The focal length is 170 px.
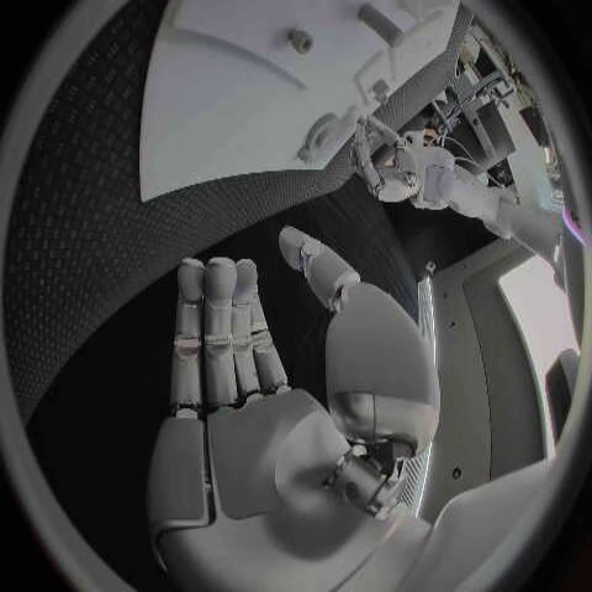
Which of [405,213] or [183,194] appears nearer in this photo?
[183,194]

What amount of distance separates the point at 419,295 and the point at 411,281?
33.7 cm

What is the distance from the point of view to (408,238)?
215.7 cm

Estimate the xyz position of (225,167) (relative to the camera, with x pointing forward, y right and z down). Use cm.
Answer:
(15.4, -7.4, -11.4)

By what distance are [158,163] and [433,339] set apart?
2701 millimetres

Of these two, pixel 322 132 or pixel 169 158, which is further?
pixel 322 132

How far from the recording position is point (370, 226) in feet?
5.612

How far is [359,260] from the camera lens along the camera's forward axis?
141.0 centimetres

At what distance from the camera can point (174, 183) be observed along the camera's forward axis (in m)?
0.119

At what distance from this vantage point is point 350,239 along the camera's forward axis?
1.410m

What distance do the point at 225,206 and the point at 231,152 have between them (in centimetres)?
9.3

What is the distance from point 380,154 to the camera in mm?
1068

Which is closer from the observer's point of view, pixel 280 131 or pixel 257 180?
pixel 280 131

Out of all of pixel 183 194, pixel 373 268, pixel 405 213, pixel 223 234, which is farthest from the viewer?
pixel 405 213

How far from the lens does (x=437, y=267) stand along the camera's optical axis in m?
2.070

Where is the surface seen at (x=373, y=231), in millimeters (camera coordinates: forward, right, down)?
(1719, 935, -593)

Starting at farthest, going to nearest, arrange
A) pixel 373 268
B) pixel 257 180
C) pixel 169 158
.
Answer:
1. pixel 373 268
2. pixel 257 180
3. pixel 169 158

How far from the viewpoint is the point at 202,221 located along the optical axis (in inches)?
8.24

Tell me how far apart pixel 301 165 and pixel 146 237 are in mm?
273

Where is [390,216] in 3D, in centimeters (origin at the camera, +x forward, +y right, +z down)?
(215.3, 150.1, -96.6)

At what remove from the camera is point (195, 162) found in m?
0.119

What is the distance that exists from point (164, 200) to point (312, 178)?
366mm

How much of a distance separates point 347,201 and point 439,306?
1903mm
